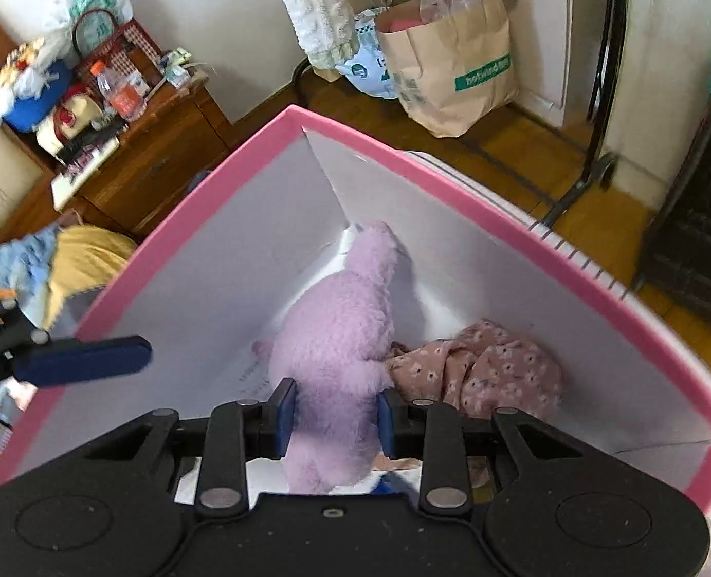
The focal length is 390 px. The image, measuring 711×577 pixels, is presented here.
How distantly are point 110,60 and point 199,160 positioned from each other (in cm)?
34.3

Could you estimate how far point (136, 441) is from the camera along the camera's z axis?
0.262 feet

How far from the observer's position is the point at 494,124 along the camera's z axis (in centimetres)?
99.8

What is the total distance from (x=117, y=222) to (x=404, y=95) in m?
0.749

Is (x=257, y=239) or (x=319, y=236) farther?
(x=319, y=236)

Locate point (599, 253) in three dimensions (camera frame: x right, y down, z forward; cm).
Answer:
(59.1, -8.8, 79.1)

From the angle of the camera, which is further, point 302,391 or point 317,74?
point 317,74

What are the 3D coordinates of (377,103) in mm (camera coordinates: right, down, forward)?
(79, -621, 1182)

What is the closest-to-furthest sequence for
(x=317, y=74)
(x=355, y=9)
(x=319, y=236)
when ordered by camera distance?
(x=319, y=236), (x=355, y=9), (x=317, y=74)

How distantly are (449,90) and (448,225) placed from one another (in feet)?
2.508

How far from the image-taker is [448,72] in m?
0.712

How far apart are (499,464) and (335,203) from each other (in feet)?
0.501

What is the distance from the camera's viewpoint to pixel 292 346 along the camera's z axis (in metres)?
0.162

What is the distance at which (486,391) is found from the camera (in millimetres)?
123

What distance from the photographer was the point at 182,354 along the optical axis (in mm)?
181

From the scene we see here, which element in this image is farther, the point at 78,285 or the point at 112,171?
the point at 112,171

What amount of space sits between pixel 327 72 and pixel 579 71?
74.8cm

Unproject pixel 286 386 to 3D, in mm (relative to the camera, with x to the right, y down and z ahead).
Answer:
(-25, 36, 138)

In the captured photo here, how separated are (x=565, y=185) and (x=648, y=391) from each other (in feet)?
3.153

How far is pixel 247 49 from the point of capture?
1004 mm

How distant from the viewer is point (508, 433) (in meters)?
0.085

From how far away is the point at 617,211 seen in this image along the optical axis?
81.5 centimetres

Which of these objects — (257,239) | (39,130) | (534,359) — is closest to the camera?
(534,359)
